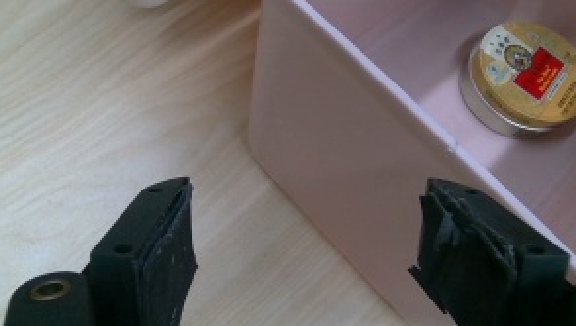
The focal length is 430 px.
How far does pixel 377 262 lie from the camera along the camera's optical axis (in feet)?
0.619

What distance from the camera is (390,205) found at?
149mm

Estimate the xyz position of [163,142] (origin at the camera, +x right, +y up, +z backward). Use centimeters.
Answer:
(-6.8, 1.1, -23.2)

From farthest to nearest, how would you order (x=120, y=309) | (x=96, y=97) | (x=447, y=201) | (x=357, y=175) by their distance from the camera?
(x=96, y=97) > (x=357, y=175) > (x=447, y=201) > (x=120, y=309)

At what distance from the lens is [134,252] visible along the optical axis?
2.67 inches

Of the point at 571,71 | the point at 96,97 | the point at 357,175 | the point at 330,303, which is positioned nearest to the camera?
the point at 357,175

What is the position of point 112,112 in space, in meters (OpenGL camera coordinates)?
(-0.097, 0.027, -0.233)

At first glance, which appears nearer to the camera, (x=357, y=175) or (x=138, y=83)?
(x=357, y=175)

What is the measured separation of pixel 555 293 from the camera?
70mm

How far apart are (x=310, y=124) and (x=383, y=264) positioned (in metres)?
0.072

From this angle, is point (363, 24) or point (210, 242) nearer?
point (210, 242)

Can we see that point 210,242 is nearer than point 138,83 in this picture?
Yes

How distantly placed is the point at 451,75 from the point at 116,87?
0.205 metres

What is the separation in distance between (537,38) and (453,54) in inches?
1.88

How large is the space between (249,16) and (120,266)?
9.22 inches

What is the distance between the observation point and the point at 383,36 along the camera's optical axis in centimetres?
28.0

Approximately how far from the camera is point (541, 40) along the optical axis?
269 mm

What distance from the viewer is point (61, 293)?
2.52 inches

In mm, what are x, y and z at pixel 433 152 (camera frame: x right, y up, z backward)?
(38, 3, -113)

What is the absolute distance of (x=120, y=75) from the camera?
24.3cm

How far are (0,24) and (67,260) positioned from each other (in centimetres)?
14.7

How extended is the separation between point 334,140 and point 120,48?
0.163 metres

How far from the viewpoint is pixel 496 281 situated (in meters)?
0.073
